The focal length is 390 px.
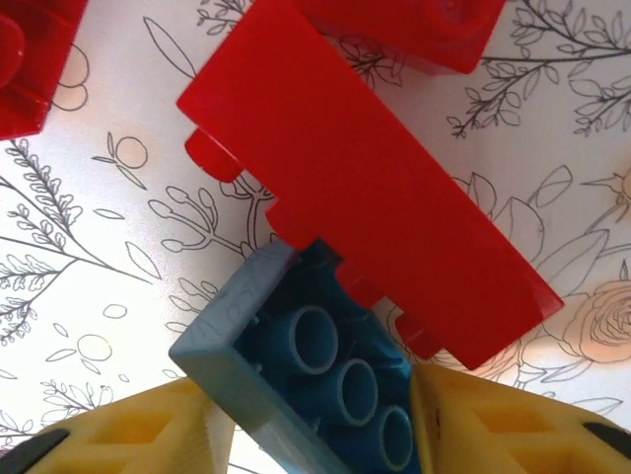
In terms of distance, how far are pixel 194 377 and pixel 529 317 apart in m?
0.058

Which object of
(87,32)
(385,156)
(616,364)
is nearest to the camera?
(385,156)

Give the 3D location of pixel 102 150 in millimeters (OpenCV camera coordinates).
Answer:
(-47, -19, 82)

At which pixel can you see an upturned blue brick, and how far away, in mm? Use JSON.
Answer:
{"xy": [315, 365], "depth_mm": 72}

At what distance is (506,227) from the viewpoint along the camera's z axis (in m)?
0.089

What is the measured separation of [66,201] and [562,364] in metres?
0.132

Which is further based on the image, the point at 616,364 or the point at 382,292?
the point at 616,364

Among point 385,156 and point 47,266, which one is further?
point 47,266

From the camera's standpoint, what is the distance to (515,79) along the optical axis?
0.077 m

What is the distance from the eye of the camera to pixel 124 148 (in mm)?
82

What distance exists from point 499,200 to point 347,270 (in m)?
0.046

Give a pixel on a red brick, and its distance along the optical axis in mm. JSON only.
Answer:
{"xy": [365, 217], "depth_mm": 55}

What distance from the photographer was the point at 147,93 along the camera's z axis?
3.07 inches

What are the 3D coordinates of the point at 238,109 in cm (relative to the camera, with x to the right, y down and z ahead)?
(-1.1, -1.7, 5.0)

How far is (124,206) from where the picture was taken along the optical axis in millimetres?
87

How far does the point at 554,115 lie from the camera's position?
0.080m

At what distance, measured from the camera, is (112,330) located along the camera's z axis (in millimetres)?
99

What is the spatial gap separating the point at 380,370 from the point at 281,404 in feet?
0.103

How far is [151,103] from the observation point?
3.10 inches
